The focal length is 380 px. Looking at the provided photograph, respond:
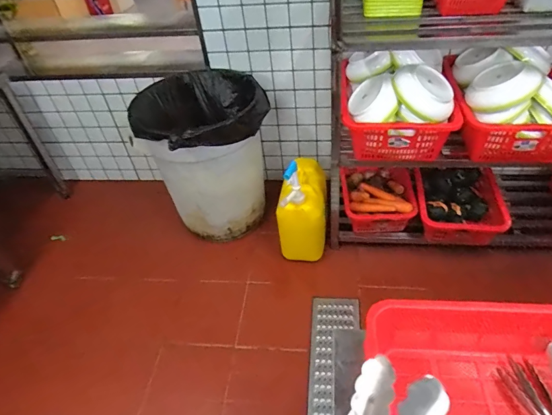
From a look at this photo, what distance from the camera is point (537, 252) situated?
1729mm

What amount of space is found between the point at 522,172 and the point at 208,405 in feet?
5.70

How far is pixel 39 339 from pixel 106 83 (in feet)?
4.57

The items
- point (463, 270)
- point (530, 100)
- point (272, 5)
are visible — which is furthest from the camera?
point (463, 270)

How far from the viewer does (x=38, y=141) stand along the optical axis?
7.632ft

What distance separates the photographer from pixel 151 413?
1538 mm

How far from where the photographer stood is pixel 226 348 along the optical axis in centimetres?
160.4

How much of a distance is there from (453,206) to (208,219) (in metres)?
1.13

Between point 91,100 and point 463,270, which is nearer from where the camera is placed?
point 463,270

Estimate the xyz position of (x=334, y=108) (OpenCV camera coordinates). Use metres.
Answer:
(0.205, -0.343, 1.298)

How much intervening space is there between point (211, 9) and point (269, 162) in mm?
838

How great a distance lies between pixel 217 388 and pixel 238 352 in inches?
5.68

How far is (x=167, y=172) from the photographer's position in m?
1.65

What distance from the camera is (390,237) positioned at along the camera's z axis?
5.697 ft

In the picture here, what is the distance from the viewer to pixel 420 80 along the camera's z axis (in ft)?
3.86

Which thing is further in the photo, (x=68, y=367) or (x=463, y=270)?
(x=68, y=367)

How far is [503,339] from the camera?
2.163 ft

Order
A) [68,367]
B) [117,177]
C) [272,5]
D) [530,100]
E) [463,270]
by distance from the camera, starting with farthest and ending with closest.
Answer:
[117,177] > [68,367] > [463,270] > [272,5] > [530,100]

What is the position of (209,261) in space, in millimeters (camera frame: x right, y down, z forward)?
(-317, 251, 1870)

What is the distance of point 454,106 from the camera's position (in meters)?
1.22

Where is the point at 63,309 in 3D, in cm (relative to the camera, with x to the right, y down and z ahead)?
(-115.6, 55.0, 219.4)

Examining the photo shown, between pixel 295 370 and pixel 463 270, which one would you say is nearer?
pixel 295 370

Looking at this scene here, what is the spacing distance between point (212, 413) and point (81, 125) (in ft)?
5.38
